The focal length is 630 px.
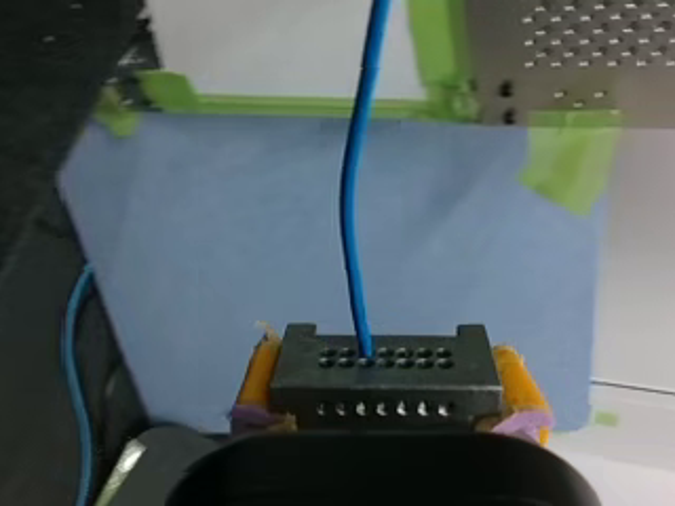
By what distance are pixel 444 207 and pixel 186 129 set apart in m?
0.306

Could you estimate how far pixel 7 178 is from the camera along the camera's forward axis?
18.95 inches

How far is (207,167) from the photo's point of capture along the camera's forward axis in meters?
0.764

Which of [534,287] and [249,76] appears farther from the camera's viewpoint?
[534,287]

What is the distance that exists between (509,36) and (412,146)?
233 millimetres

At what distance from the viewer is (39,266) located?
80.5 centimetres

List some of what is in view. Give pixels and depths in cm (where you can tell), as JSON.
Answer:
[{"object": "blue sheet", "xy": [222, 243], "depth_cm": 80.6}, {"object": "black connector", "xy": [380, 365]}]

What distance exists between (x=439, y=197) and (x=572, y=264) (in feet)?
0.576

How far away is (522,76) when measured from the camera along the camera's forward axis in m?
0.498

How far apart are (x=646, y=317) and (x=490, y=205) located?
28.3 centimetres

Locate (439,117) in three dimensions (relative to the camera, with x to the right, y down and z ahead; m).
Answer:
(0.092, -0.122, 0.568)

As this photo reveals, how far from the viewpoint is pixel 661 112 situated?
0.482 m

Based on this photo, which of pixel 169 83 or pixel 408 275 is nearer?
pixel 169 83

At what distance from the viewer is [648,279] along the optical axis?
0.770 m

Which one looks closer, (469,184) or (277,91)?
(277,91)

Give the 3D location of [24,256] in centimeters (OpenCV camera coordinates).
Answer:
(-37.0, 0.4, 78.3)

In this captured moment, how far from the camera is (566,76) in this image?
485 millimetres

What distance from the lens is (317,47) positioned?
547 millimetres
